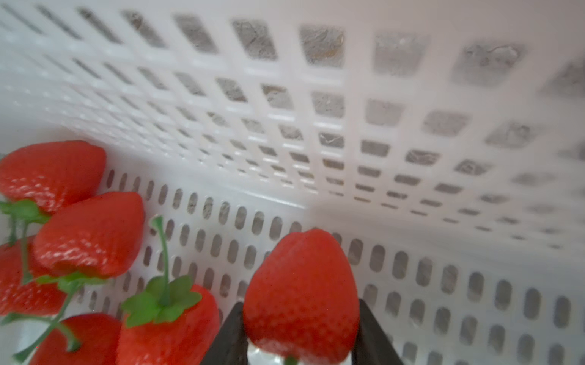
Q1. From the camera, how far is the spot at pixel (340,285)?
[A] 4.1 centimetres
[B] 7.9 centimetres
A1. B

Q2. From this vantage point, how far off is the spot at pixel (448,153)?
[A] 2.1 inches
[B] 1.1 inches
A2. A

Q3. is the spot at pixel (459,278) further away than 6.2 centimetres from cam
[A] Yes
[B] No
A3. A

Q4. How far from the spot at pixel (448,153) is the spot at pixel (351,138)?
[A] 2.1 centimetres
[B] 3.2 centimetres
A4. A

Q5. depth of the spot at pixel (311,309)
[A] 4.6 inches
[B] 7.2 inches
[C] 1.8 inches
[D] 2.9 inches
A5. D

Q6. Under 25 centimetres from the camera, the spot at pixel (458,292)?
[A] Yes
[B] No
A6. A

